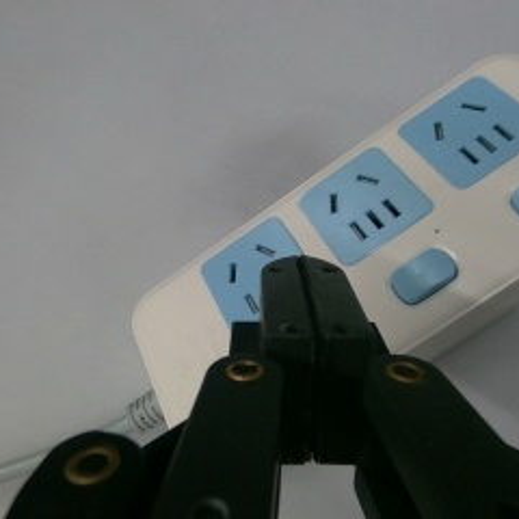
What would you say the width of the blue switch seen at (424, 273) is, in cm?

1 cm

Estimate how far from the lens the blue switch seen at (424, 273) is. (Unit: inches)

5 in

